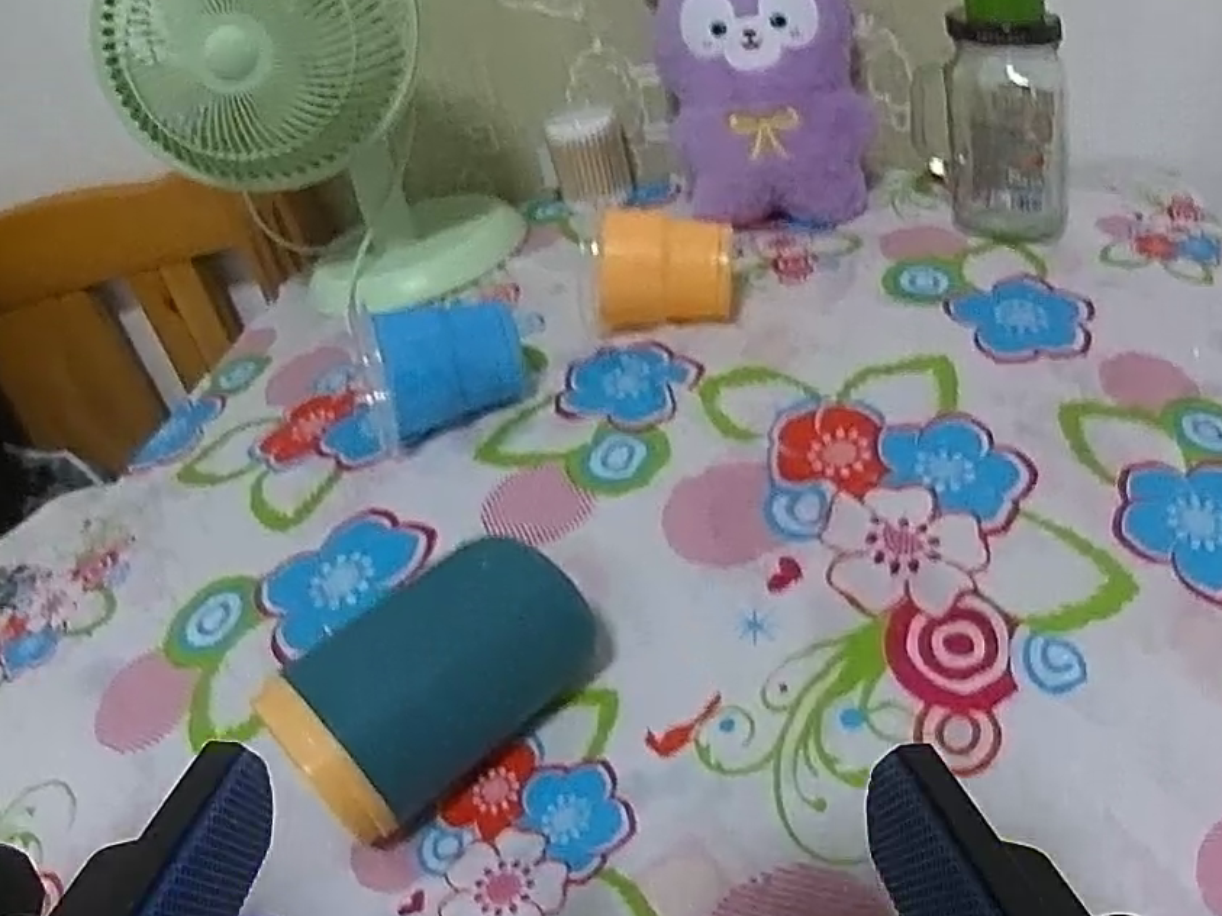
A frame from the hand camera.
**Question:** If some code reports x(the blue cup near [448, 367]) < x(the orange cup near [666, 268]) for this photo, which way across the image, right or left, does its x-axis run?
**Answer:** Right.

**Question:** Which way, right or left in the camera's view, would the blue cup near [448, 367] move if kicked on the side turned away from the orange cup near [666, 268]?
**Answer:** Right.

